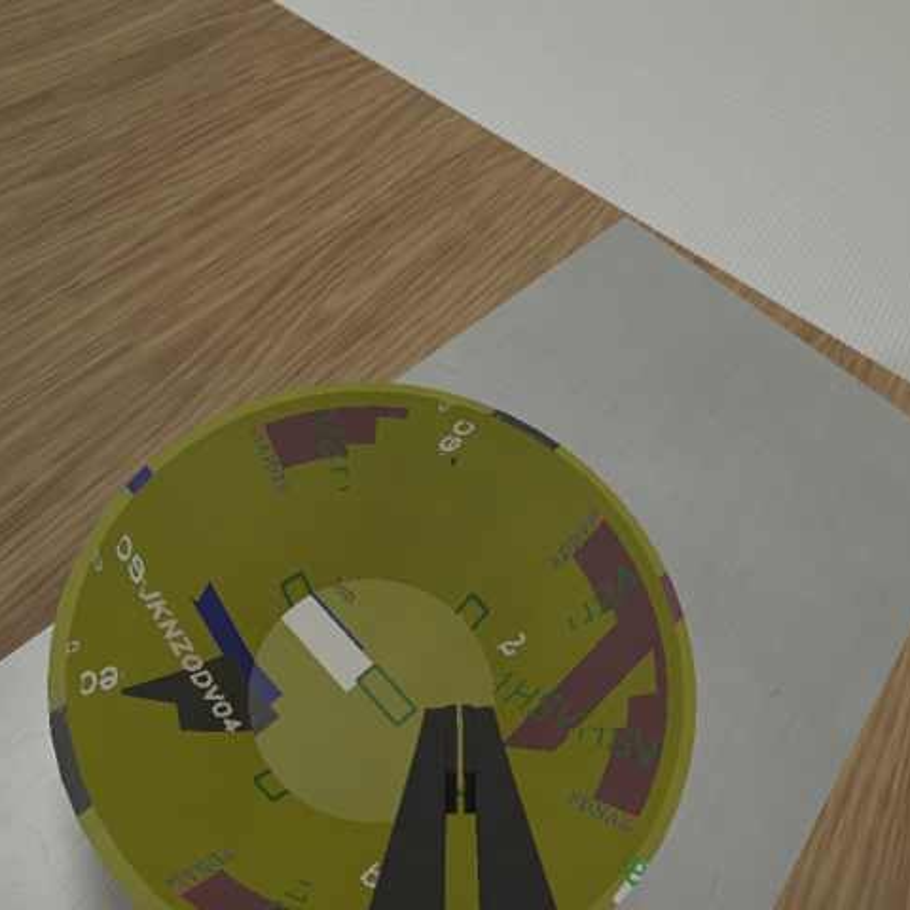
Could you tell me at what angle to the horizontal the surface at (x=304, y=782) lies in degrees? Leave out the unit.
0
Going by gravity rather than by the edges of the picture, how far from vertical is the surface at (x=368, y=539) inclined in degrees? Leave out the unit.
42
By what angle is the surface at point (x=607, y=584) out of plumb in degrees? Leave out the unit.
40
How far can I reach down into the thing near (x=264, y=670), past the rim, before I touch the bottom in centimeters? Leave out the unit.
5
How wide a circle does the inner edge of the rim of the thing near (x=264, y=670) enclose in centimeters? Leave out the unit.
16
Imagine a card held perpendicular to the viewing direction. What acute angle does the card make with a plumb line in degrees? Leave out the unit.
53
